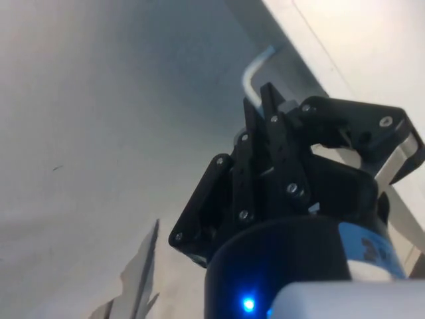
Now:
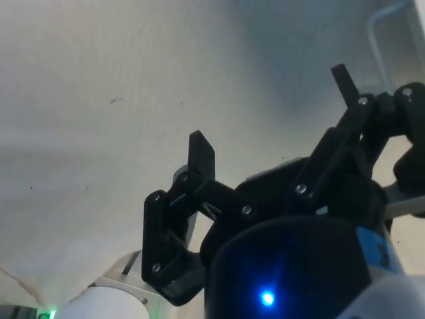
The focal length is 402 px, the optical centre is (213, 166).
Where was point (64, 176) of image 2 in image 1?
[26, 244]
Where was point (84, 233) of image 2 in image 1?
[56, 293]
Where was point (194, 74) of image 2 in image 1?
[121, 131]
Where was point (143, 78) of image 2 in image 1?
[75, 143]
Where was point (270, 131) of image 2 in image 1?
[203, 167]
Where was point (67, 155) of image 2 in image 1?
[24, 224]
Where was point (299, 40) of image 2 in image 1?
[206, 84]
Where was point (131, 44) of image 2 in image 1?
[59, 117]
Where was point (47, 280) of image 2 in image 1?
out of view
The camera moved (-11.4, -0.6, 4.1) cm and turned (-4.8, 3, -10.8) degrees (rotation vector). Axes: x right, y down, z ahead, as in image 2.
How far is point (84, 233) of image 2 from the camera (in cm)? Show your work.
In image 1: (56, 293)
Lens distortion: small
Without the rotation = (56, 293) rotated by (4.8, -3, 10.8) degrees = (17, 226)
Parallax in x = 17 - 84 = -67 px
Pixels from centre = 17 - 213 = -196 px
Depth = (focal length * move right - pixels from centre * move ahead) / parallax = (402 * (-11.4) - (-196) * 4.1) / (-67) = (-4582.8 - (-803.6)) / (-67) = -3779.2 / (-67) = 56.4 cm
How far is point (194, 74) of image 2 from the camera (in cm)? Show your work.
In image 1: (121, 131)
Lens distortion: small
Without the rotation = (121, 131) rotated by (4.8, -3, 10.8) degrees = (109, 77)
Parallax in x = 109 - 194 = -85 px
Pixels from centre = 109 - 213 = -104 px
Depth = (focal length * move right - pixels from centre * move ahead) / parallax = (402 * (-11.4) - (-104) * 4.1) / (-85) = (-4582.8 - (-426.4)) / (-85) = -4156.4 / (-85) = 48.9 cm
